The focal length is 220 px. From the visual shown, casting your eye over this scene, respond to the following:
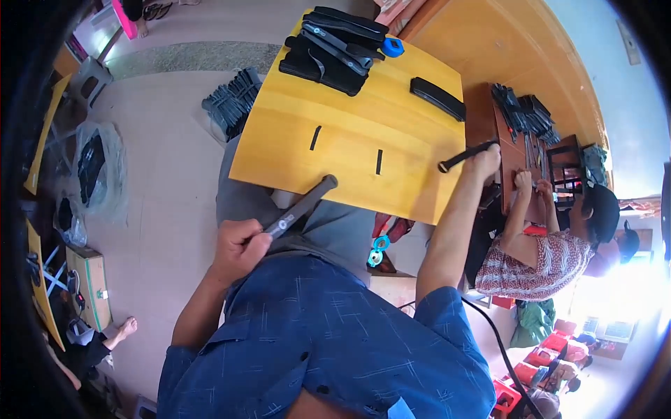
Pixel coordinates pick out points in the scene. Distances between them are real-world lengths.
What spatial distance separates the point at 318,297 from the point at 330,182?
0.209 m

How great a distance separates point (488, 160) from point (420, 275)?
11.44 inches

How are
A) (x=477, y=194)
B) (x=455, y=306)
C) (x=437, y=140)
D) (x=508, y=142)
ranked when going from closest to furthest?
(x=455, y=306) → (x=477, y=194) → (x=437, y=140) → (x=508, y=142)

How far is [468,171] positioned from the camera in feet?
1.321

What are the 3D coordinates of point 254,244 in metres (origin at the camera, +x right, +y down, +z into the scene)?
(-0.127, 0.045, 0.265)

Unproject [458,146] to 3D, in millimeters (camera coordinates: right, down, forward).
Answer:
(329, -196, 577)

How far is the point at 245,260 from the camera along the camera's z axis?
262 millimetres

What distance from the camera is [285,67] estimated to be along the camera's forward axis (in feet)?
1.344

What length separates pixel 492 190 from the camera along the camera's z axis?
1.136m

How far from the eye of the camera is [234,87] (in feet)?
2.245

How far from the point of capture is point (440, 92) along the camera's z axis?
0.536 meters

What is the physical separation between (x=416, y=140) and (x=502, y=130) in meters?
0.452

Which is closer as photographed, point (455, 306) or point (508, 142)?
point (455, 306)

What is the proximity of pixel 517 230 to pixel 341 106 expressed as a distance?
639 millimetres

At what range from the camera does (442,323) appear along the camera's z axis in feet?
0.866

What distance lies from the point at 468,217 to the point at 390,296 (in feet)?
1.645

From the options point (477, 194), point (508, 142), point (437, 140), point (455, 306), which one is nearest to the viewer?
point (455, 306)

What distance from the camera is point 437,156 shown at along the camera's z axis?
545 millimetres

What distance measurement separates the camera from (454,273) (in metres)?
0.361

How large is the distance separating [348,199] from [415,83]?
395 mm

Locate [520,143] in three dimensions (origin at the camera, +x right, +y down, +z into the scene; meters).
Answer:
(0.737, -0.292, 0.681)

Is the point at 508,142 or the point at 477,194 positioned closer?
the point at 477,194
